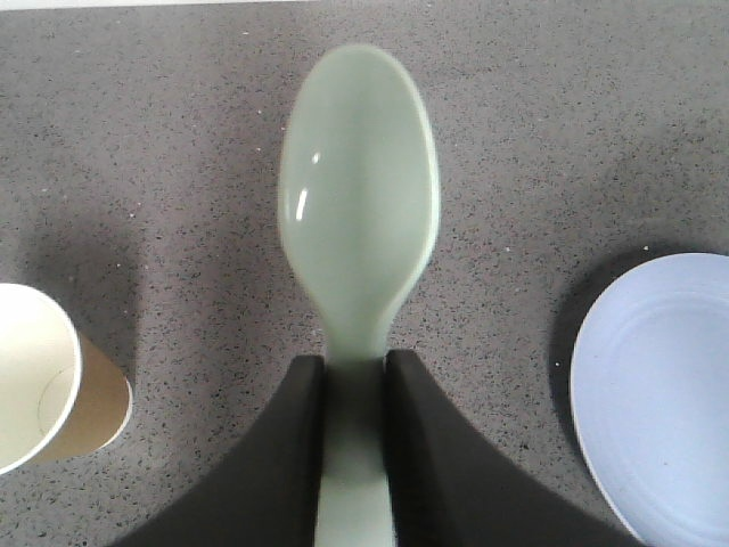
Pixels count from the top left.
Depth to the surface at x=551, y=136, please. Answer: About 0.484m.
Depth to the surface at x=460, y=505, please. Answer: About 0.066m.
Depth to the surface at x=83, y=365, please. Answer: About 0.277m.
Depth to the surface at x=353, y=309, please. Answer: About 0.122m.
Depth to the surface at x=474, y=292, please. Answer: About 0.423m.
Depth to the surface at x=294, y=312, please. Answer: About 0.410m.
